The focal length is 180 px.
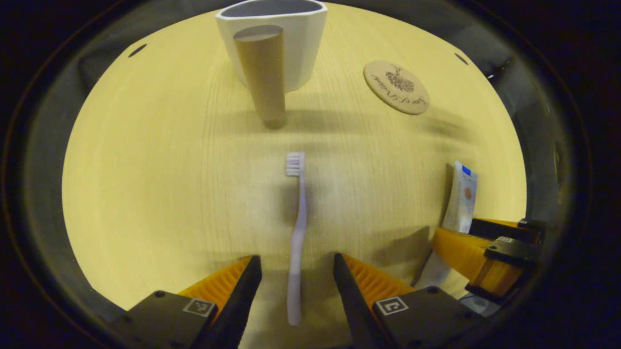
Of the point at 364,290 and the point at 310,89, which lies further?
the point at 310,89

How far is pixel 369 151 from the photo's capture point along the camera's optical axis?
0.495 ft

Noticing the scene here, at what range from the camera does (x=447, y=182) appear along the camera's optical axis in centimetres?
16.3

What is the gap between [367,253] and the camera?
0.140 m

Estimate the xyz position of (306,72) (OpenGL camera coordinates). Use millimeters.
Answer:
(-1, 97, -130)

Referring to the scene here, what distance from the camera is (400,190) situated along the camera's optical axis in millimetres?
151

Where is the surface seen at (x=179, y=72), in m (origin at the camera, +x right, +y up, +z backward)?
(-0.145, 0.137, -0.134)

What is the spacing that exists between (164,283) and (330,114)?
25.1 centimetres

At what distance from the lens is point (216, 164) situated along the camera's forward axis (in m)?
0.130

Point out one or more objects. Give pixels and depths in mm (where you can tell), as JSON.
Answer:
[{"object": "desktop", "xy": [155, 190], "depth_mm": 117}, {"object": "cup", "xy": [291, 38]}, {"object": "toothbrush", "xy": [297, 230], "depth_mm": 131}]

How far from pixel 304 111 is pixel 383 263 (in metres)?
0.171

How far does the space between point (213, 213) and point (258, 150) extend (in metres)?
0.068

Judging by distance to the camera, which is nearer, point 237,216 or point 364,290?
point 364,290

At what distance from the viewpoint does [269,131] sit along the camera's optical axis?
0.462ft

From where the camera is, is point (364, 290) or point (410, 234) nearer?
point (364, 290)

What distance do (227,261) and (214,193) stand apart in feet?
0.217

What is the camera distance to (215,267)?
119 millimetres

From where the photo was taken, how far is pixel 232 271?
10.0 cm
